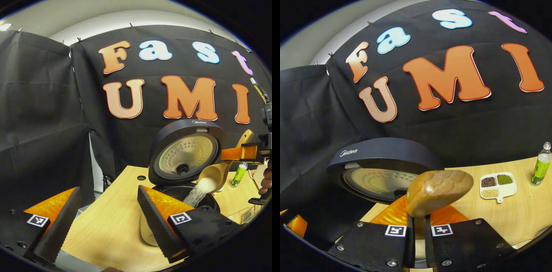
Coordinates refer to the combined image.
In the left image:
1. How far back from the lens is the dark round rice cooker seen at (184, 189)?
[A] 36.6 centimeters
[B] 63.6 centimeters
A
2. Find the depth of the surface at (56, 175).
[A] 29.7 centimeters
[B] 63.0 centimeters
B
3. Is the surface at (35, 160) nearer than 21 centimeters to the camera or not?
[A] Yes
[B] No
B
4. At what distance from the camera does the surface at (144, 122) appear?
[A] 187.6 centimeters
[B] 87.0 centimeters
B
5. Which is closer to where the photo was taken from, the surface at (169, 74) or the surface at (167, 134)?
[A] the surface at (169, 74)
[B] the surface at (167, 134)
B
